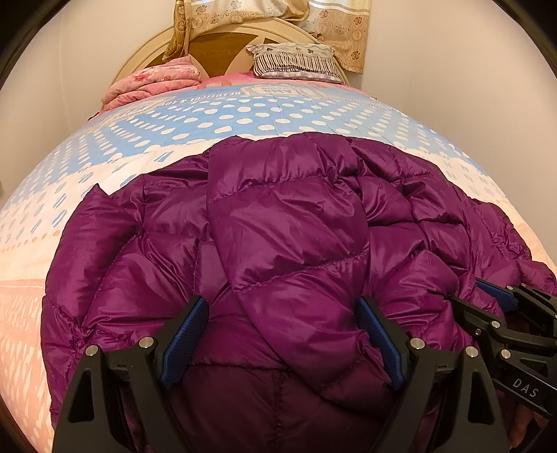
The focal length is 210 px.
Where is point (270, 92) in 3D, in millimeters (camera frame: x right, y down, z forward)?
(-31, -499, 607)

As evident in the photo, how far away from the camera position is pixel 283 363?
0.276 feet

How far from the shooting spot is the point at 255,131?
0.321 metres

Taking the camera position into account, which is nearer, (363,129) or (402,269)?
(402,269)

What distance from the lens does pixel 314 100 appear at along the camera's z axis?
544 millimetres

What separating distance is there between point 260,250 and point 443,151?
587mm

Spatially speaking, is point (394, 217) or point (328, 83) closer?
point (394, 217)

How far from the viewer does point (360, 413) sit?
6.4 cm

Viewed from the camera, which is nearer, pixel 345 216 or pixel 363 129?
pixel 345 216

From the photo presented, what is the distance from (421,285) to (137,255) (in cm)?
16.6

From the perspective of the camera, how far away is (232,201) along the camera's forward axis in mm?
116

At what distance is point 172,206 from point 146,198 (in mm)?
35

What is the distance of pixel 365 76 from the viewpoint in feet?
4.154

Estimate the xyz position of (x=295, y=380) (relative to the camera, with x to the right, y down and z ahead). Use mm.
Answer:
(7, 64, 81)

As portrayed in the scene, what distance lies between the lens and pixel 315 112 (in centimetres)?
44.7

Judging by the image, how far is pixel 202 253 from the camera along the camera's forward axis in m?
0.122

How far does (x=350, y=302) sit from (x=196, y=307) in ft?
0.240
